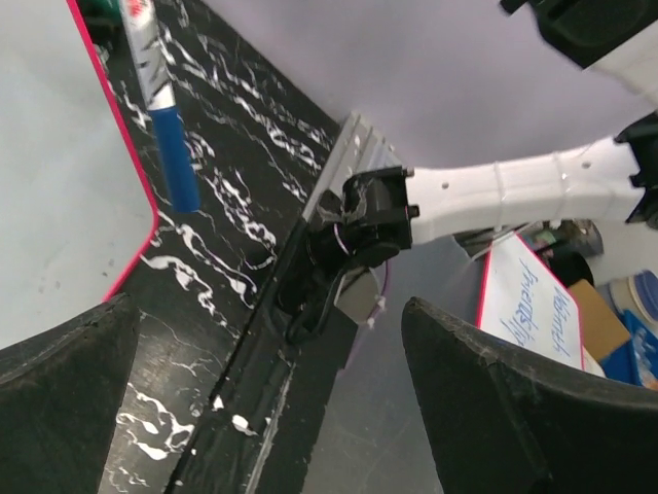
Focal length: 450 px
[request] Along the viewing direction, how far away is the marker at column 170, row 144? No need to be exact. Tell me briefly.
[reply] From the lens, the marker at column 170, row 144 is about 17 centimetres away.
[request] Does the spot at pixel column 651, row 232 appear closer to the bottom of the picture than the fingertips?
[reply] No.
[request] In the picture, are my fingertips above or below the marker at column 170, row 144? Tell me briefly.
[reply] In the picture, the fingertips are below the marker at column 170, row 144.
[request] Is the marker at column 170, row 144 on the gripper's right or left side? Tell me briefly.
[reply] For alignment with the marker at column 170, row 144, the direction of travel is left.
